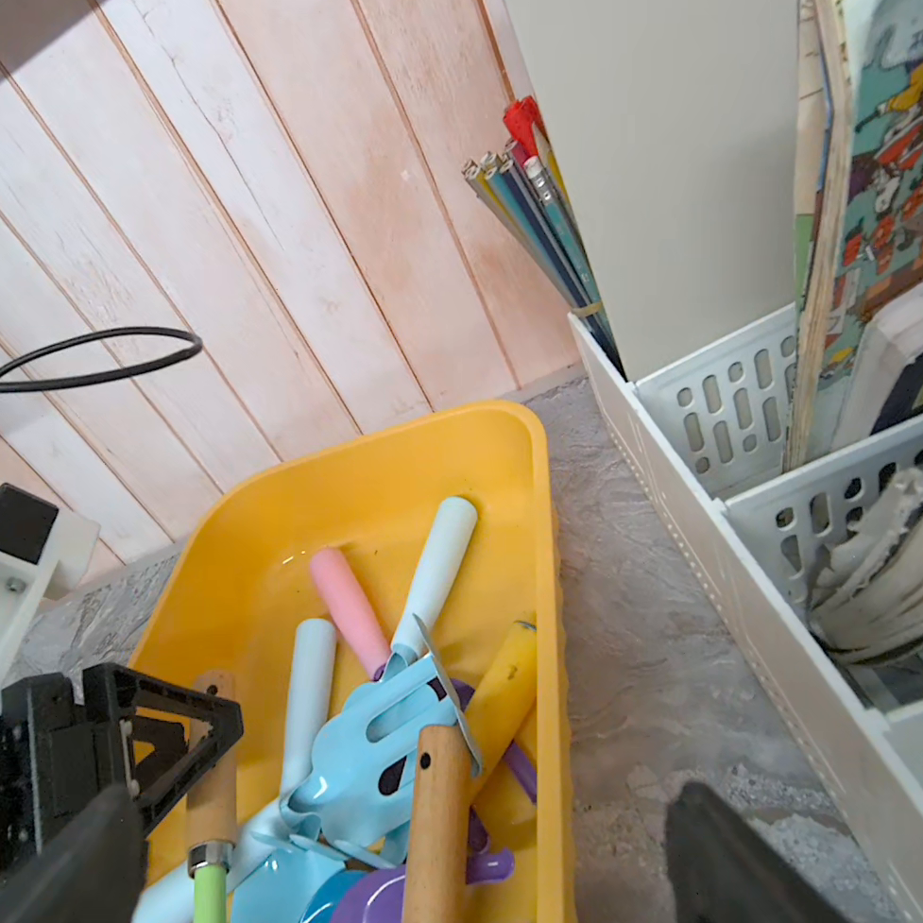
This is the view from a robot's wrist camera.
Q: Switching this landscape shot to portrait by rotating it 90 degrees to the left, is the wooden handle at column 213, row 777 above or below the light blue hand rake at column 375, row 736?
A: Below
Q: If this photo were printed on thin paper and held up to a light, would the light blue hand rake at column 375, row 736 look to the right or left of the wooden handle at column 213, row 777 when seen from the front?
A: Right
